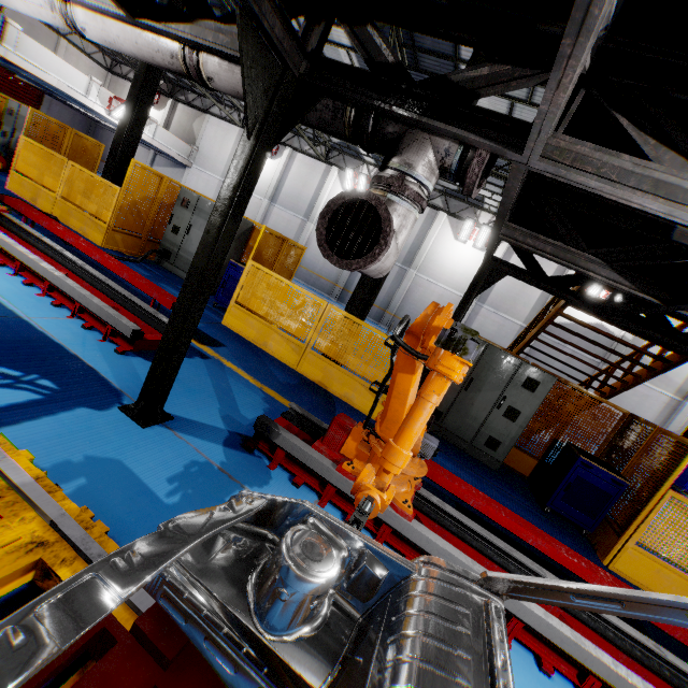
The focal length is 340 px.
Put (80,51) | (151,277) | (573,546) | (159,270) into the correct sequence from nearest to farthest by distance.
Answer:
1. (573,546)
2. (151,277)
3. (159,270)
4. (80,51)

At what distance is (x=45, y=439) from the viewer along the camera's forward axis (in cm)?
267

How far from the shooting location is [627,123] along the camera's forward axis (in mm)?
2145

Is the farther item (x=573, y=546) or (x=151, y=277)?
(x=151, y=277)

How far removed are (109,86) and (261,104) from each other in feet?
130

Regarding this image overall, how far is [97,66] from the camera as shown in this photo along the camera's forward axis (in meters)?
29.0

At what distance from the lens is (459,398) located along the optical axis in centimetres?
711

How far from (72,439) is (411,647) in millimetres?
2961

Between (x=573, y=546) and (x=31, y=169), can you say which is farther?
(x=31, y=169)

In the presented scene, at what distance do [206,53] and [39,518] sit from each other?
402 centimetres

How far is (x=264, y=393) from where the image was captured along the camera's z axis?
5219 millimetres

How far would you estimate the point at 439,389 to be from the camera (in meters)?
2.26

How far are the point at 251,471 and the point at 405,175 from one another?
10.1ft

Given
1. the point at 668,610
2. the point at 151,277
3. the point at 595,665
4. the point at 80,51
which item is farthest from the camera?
the point at 80,51

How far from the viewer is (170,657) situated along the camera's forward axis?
1.42 meters

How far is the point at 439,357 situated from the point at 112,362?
381 centimetres

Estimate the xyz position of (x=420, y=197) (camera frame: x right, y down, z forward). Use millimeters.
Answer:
(627, -1197, 2807)

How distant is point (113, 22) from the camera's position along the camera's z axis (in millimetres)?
3662

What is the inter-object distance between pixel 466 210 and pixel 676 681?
70.7 ft

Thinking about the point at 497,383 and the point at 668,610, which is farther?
the point at 497,383

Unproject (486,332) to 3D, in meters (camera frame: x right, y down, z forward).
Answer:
(8.61, -0.68, 20.80)

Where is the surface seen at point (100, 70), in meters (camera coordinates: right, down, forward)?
(-20.75, -23.31, 29.31)

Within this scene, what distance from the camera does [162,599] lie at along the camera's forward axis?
1.46 m
